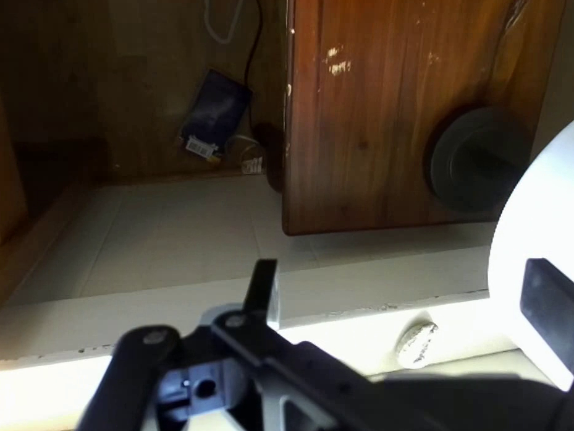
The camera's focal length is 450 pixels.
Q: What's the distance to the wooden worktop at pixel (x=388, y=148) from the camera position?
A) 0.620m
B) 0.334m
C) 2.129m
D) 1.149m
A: A)
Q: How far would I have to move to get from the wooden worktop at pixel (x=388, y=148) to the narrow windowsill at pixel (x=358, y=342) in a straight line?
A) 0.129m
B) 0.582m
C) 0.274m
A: C)
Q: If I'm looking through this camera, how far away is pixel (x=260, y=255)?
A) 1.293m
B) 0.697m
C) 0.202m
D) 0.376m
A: B)
